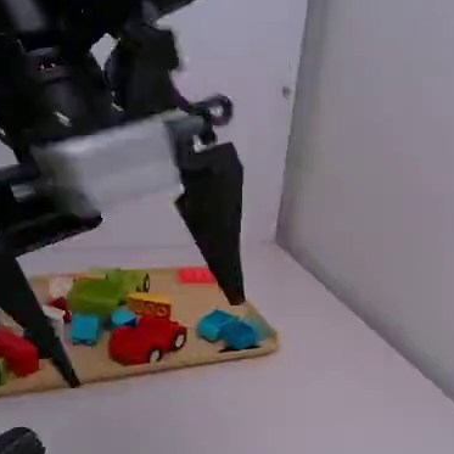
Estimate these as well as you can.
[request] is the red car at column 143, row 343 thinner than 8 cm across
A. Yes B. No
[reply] B
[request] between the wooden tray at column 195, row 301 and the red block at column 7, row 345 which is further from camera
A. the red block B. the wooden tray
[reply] B
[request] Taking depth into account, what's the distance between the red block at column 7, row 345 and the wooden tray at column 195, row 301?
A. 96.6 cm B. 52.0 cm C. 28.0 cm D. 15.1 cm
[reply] C
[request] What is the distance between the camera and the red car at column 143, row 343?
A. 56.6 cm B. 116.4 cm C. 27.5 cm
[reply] A
